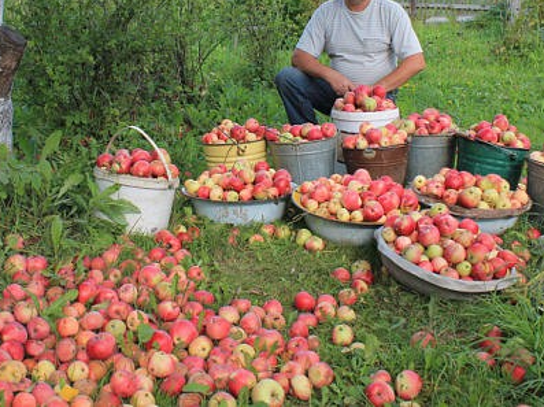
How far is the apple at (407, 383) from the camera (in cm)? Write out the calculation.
Edge pixels: (408, 369), (408, 400)
Actual size ~ 11.1 cm
Size in pixels = 400 - 369 = 31 px
Focal length ~ 670 px
Distance = focal length * actual size / size in pixels = 670 * 11.1 / 31 = 239.9 cm
